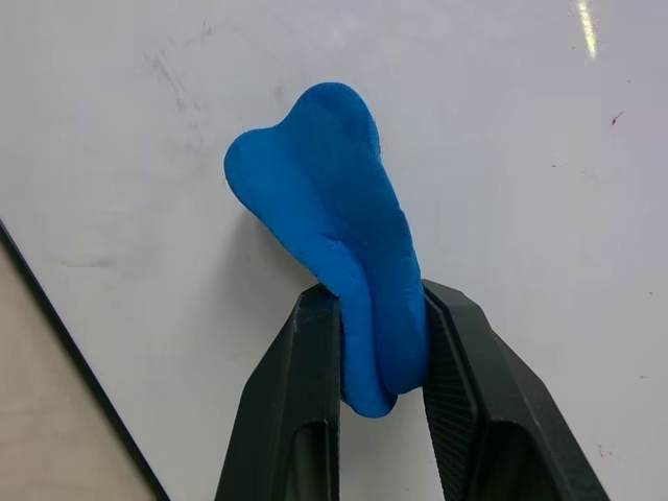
Prompt: which is nearer, the spot at (x=310, y=85) or the blue eraser at (x=333, y=235)
Response: The blue eraser at (x=333, y=235)

Prompt: From the camera's point of view, is the spot at (x=164, y=112) more than 21 cm away?
Response: No

Prompt: From this vantage point, how far off is the spot at (x=96, y=336), in cm?
Response: 13.1 cm

Prompt: Compute the depth of the spot at (x=456, y=91) in camera coordinates. In cm, please.
Response: 11.6 cm

Prompt: Find the depth of the spot at (x=661, y=353). In cm, please.
Response: 11.0 cm

Prompt: How far away does the spot at (x=336, y=451) sit from the point where this was shot, in cm?
Response: 6.1 cm

Prompt: Where along the depth axis is the spot at (x=295, y=122), counting from the camera, in cm?
Response: 10.3 cm

